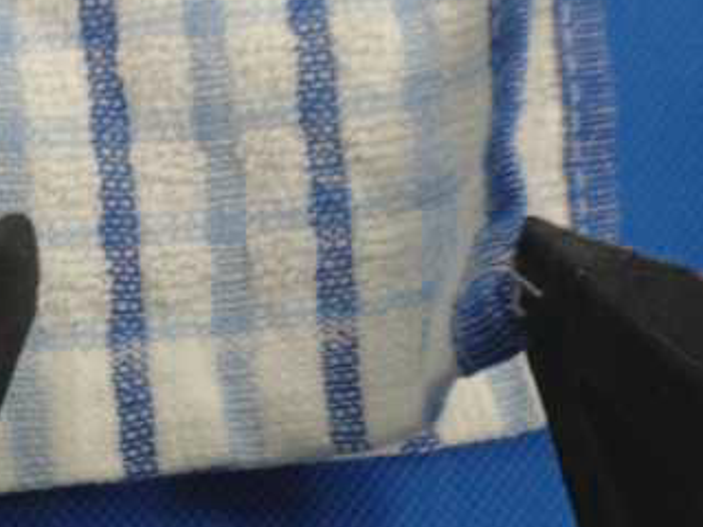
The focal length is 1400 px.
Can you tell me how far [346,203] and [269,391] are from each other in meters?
0.03

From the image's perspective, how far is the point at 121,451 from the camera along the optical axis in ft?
0.57

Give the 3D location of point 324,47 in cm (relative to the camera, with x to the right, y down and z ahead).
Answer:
(-0.4, -2.9, 18.6)

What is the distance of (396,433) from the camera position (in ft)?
0.59

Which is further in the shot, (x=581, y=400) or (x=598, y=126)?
(x=598, y=126)

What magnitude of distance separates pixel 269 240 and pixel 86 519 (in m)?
0.04

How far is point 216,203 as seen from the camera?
0.18 m

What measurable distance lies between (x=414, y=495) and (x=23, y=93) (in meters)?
0.07

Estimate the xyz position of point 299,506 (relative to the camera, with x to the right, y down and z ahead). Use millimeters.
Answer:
(-7, 31, 180)

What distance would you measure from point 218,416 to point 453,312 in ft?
0.11

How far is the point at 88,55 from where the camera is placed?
0.592 ft

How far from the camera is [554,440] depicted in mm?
149

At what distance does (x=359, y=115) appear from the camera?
0.19 meters

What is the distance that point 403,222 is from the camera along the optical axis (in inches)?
7.24

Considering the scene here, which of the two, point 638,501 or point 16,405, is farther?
point 16,405

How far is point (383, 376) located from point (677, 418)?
0.232ft

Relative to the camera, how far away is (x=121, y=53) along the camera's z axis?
0.18 m

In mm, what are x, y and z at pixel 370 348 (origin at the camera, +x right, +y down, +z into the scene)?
(2, 11, 181)

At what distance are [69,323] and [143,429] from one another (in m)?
0.02

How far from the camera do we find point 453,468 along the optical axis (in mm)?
184
